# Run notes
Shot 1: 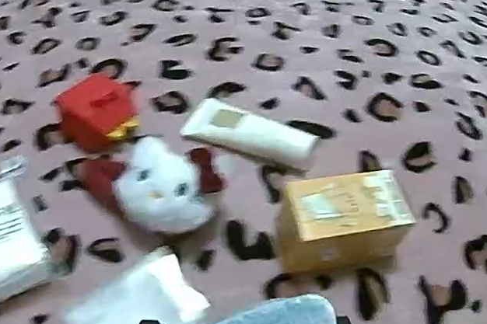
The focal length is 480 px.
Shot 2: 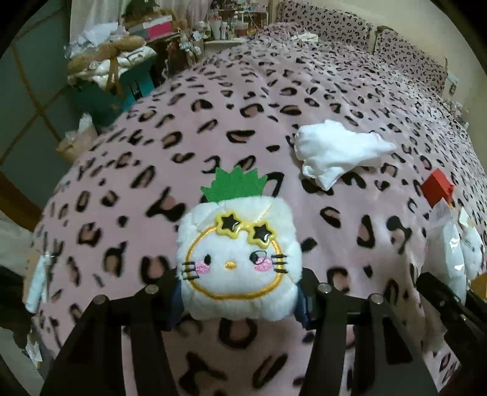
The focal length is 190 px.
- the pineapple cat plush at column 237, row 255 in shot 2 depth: 0.080 m
